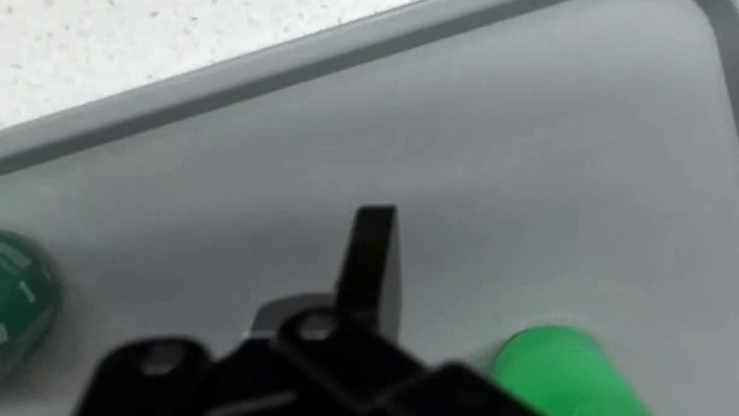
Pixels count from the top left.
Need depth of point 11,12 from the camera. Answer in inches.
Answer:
Roughly 15.1 inches from the viewpoint.
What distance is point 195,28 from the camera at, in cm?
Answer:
I'd say 38.2 centimetres.
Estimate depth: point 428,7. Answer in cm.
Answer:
Depth: 36.1 centimetres.
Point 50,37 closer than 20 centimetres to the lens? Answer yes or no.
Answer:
No.
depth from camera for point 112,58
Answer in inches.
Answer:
15.3 inches, roughly.
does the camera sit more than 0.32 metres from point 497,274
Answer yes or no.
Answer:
Yes.
